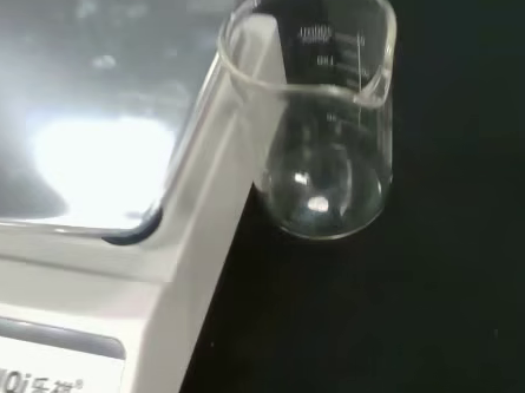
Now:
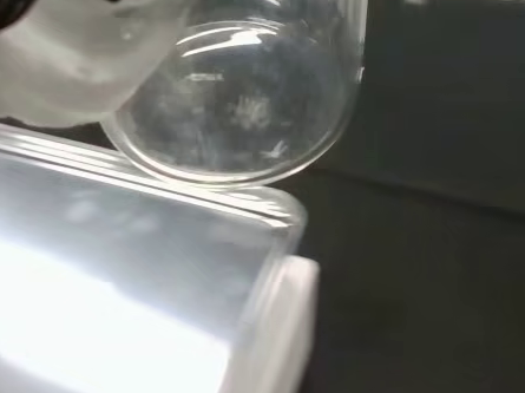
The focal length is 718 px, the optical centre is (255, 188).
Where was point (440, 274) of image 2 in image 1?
[407, 18]
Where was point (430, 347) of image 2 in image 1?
[395, 77]
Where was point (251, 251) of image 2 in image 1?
[221, 16]
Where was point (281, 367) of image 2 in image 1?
[255, 98]
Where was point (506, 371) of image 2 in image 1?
[458, 84]
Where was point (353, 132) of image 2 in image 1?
out of view
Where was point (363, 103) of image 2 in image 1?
out of view
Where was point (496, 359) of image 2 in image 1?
[450, 76]
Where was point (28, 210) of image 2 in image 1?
[49, 16]
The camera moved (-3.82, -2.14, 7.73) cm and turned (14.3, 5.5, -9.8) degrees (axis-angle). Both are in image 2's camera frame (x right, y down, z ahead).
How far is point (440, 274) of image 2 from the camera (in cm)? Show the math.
Same point in image 1: (407, 18)
Lens distortion: small
Corrected for the turn = (407, 18) rotated by (-14.3, -5.5, 9.8) degrees = (344, 222)
Disparity in x = 344 - 440 = -96 px
Pixels from centre = 344 - 255 = 89 px
Depth = (focal length * move right - pixels from centre * move ahead) / disparity = (718 * (-3.82) - 89 * 7.73) / (-96) = (-2742.76 - 687.97) / (-96) = -3430.73 / (-96) = 35.7 cm
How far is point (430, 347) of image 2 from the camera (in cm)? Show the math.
Same point in image 1: (395, 77)
Lens distortion: small
Corrected for the turn = (395, 77) rotated by (-14.3, -5.5, 9.8) degrees = (325, 276)
Disparity in x = 325 - 430 = -105 px
Pixels from centre = 325 - 255 = 70 px
Depth = (focal length * move right - pixels from centre * move ahead) / disparity = (718 * (-3.82) - 70 * 7.73) / (-105) = (-2742.76 - 541.1) / (-105) = -3283.86 / (-105) = 31.3 cm
